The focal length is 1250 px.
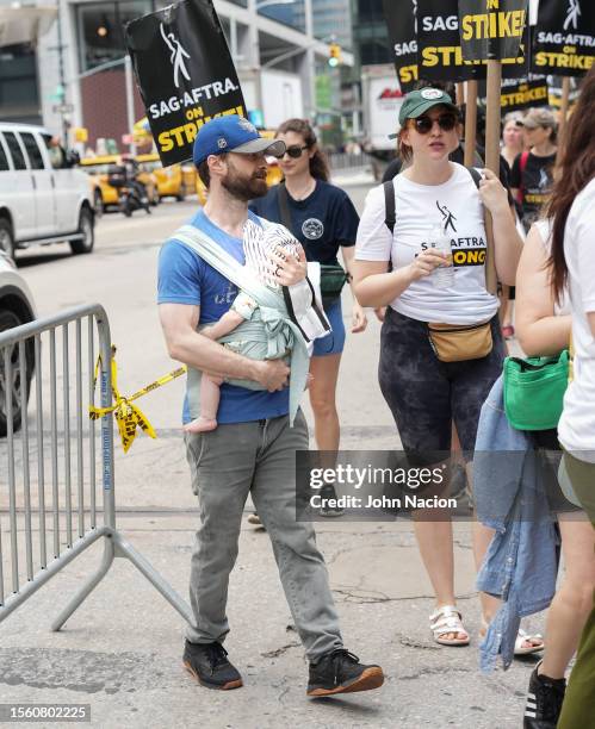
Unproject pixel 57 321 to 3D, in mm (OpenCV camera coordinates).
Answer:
(-786, -143, 4117)

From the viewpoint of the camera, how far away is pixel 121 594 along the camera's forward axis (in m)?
5.02

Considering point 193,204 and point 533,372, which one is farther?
point 193,204

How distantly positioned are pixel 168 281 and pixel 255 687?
1352 mm

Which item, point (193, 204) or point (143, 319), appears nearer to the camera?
point (143, 319)

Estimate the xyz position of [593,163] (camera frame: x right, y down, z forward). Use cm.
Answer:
(67, -45, 282)

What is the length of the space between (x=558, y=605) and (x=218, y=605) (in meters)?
1.23

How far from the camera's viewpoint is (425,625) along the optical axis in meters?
4.57

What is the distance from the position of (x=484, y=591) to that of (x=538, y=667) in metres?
0.30

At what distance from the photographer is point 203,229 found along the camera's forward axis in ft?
13.0

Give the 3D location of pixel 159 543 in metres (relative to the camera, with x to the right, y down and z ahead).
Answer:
(-0.63, 0.81, 5.68)

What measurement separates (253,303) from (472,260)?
0.96m

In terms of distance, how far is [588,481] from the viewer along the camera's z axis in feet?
9.46

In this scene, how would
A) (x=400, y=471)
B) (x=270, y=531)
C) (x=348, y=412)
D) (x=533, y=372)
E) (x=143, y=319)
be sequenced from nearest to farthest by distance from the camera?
(x=533, y=372) → (x=270, y=531) → (x=400, y=471) → (x=348, y=412) → (x=143, y=319)

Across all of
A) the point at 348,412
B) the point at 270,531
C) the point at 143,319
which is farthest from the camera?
the point at 143,319

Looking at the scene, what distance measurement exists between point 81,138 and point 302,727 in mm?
46921

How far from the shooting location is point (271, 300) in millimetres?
3889

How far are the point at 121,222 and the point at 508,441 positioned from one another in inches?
1177

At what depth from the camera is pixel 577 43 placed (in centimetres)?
965

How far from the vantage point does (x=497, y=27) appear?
5012 millimetres

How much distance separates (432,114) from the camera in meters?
4.29

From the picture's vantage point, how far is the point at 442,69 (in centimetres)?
646

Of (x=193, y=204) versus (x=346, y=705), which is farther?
(x=193, y=204)
